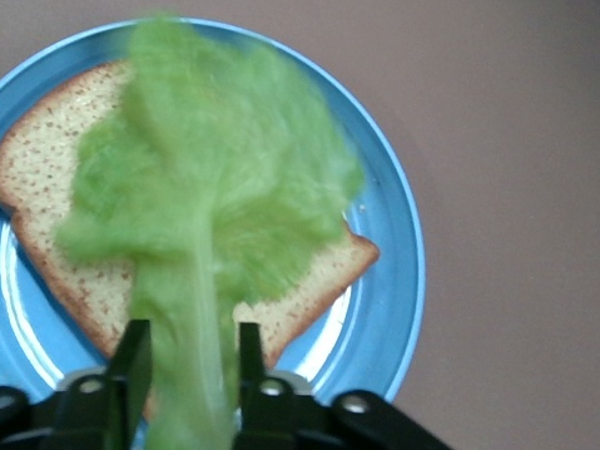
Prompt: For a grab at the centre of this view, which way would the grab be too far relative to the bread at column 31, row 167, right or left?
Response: right

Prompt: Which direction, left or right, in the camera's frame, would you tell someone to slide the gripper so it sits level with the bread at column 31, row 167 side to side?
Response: left

